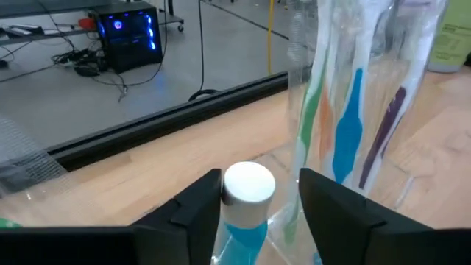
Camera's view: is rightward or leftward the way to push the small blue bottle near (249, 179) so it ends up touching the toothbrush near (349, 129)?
rightward
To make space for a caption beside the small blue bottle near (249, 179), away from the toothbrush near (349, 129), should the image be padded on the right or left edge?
left
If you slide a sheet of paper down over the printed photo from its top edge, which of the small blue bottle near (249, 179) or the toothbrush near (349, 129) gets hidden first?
the toothbrush
